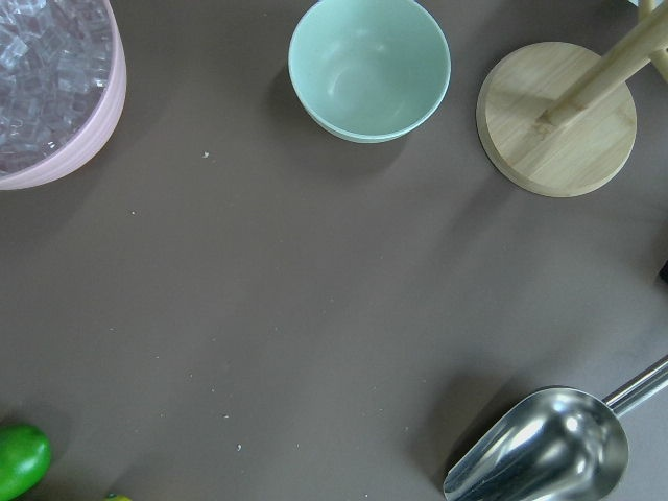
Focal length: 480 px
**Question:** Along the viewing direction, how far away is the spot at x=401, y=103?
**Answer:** 43.5 cm

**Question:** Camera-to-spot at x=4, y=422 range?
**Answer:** 39.5 cm

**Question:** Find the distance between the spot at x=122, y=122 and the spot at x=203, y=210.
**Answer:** 11.0 cm

